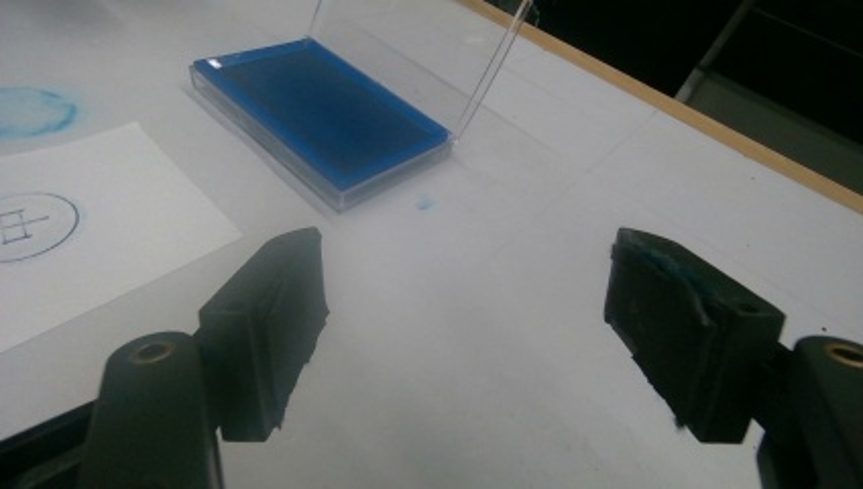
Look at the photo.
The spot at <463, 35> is 5.9 cm above the table.
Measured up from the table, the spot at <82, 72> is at 0.0 cm.
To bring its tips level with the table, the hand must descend 7.3 cm.
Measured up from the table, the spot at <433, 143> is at 1.6 cm.
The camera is 15.6 cm above the table.
